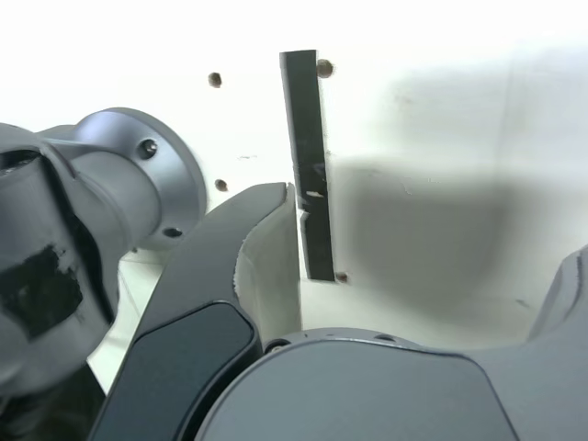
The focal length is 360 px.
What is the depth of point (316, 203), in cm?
22.8
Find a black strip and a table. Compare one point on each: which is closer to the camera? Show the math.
Black strip: pixel (306, 166), depth ≈ 21.7 cm
Table: pixel (442, 54), depth ≈ 16.8 cm
Comparison: 16.8 < 21.7
Answer: table
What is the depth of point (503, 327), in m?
0.234
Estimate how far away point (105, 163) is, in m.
0.212
